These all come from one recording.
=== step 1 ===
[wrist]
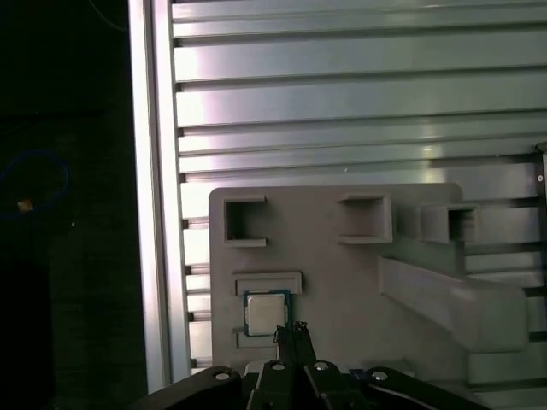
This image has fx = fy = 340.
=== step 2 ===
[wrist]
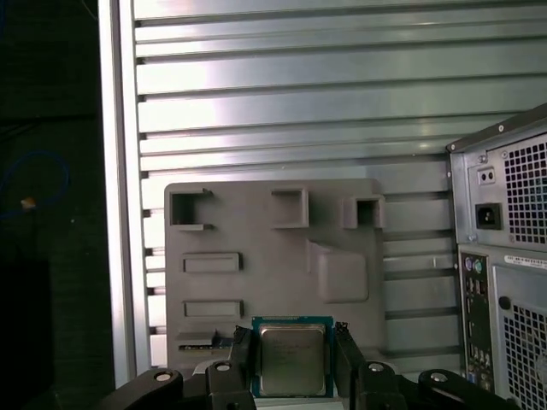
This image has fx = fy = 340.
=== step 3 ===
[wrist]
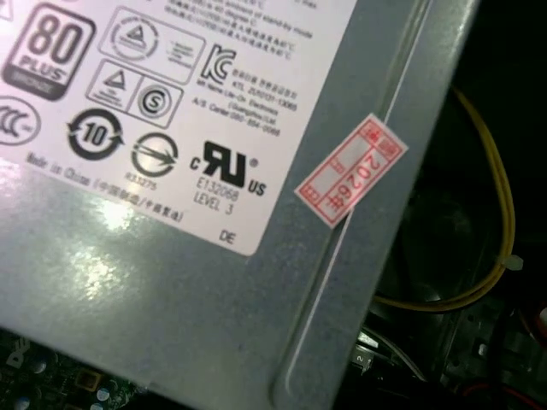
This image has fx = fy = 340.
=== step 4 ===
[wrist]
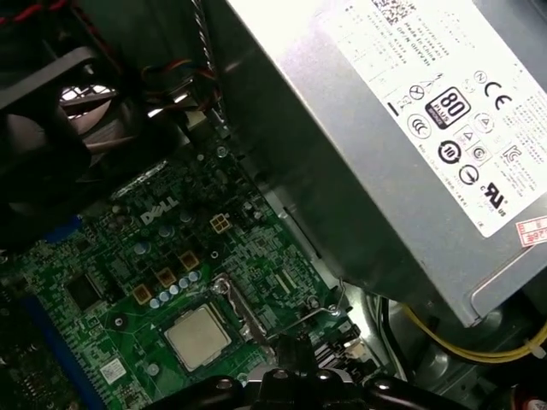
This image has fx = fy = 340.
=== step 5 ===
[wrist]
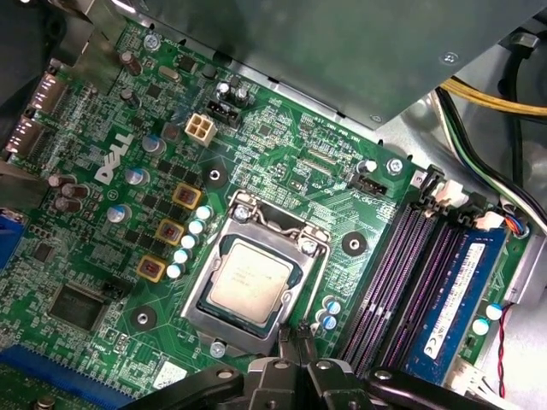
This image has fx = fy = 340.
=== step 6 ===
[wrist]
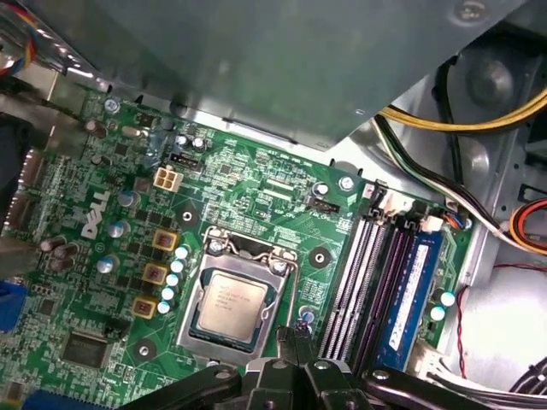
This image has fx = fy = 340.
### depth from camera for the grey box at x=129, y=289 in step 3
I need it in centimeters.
4.2 centimetres.

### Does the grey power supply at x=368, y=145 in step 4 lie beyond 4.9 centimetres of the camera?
Yes.

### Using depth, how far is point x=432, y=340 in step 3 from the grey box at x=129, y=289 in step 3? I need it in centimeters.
19.7 centimetres.

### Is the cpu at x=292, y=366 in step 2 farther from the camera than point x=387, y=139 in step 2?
No.

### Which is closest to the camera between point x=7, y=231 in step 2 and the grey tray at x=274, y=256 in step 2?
The grey tray at x=274, y=256 in step 2.

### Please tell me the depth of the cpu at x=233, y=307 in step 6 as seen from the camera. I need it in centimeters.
17.7 centimetres.

